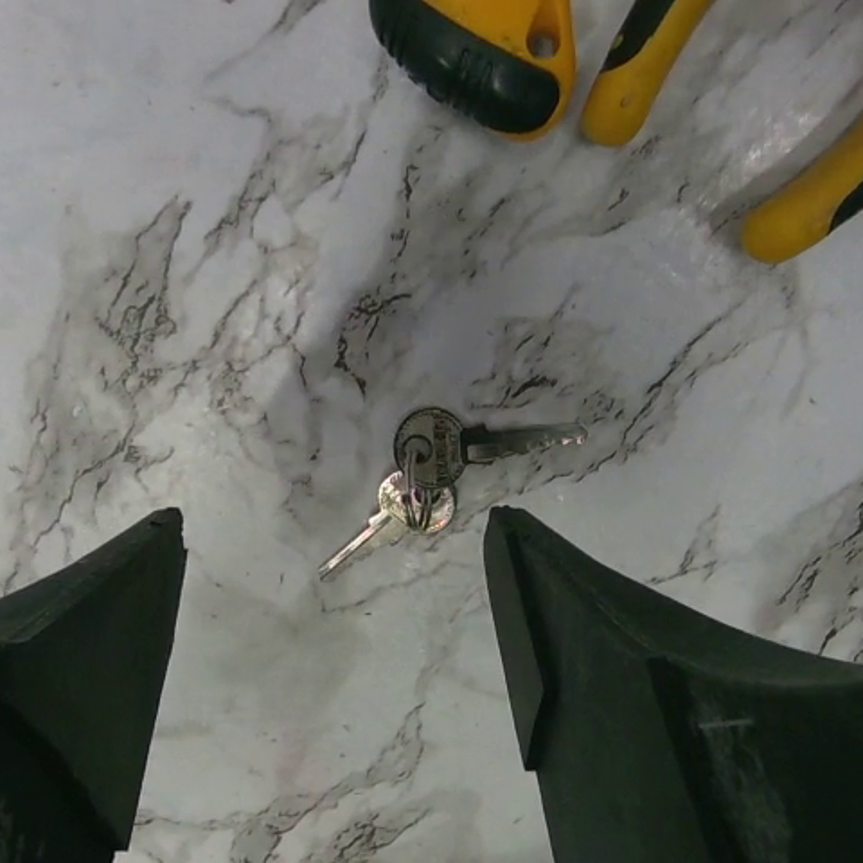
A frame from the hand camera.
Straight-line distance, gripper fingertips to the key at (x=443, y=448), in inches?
1.4in
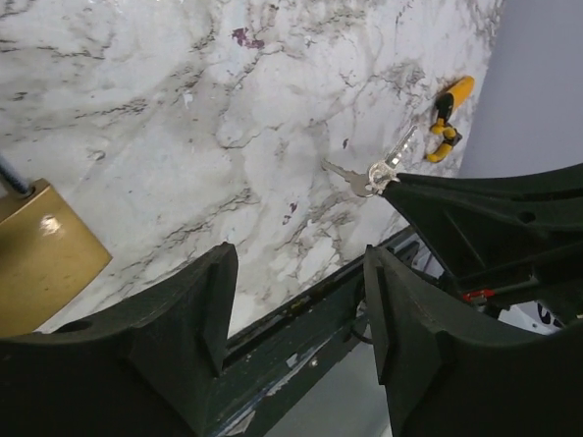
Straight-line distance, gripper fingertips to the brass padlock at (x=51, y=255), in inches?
3.8in
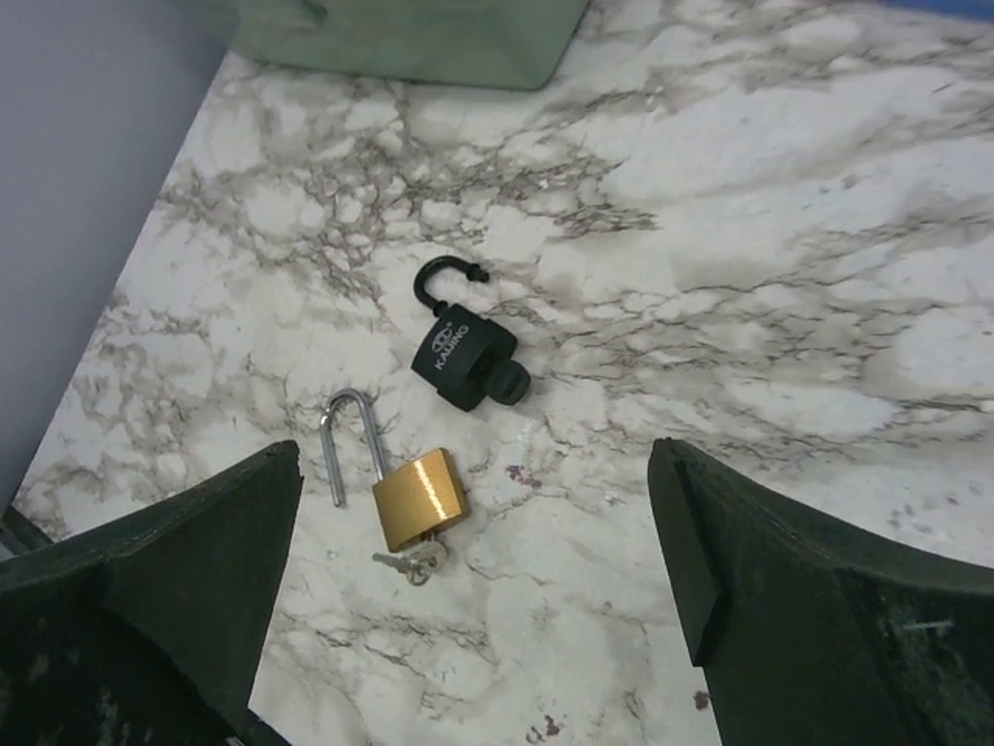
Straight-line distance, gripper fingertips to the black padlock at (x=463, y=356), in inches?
8.8in
